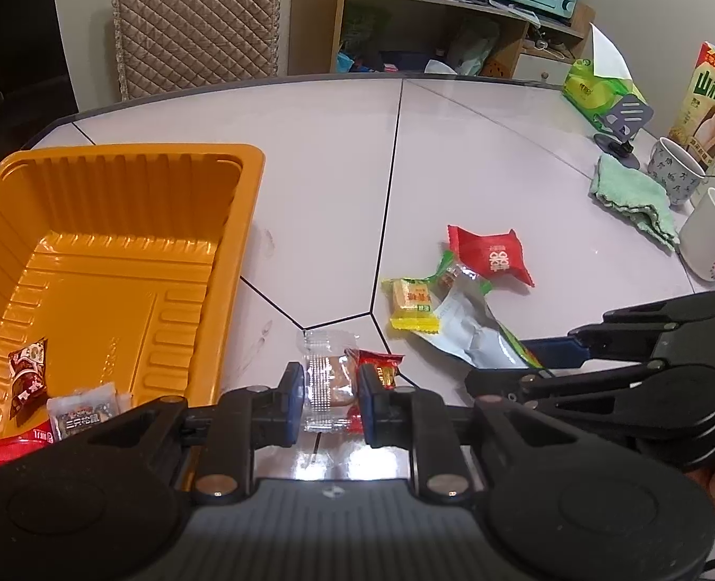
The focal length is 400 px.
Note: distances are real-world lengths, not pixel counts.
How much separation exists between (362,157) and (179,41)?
79.2 cm

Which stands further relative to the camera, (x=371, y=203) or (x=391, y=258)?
(x=371, y=203)

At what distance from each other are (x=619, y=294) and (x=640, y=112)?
337 mm

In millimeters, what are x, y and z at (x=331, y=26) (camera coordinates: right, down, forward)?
(-52, -620, 778)

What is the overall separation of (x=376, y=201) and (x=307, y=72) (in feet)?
2.915

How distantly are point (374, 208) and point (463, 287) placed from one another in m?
0.110

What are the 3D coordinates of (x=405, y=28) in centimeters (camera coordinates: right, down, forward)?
(18.4, -91.6, 116.3)

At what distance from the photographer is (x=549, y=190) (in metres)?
0.380

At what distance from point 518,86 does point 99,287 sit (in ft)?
2.162

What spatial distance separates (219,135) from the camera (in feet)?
1.161

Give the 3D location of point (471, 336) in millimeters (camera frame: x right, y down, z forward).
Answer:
(67, 27, 225)

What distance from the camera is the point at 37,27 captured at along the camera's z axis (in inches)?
58.00

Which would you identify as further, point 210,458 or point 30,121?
point 30,121

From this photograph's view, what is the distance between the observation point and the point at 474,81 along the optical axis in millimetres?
538

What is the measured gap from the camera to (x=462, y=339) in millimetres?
229

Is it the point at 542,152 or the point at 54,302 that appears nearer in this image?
the point at 54,302

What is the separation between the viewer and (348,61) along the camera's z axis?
0.915m

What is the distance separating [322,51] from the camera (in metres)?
0.869

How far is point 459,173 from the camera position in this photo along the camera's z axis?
366 millimetres

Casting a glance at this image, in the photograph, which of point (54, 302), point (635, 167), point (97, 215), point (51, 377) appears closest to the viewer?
point (51, 377)

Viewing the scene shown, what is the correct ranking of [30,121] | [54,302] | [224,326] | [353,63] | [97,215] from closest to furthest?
[224,326], [54,302], [97,215], [353,63], [30,121]

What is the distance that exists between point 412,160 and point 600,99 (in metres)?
0.414

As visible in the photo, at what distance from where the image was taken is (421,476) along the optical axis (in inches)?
2.61
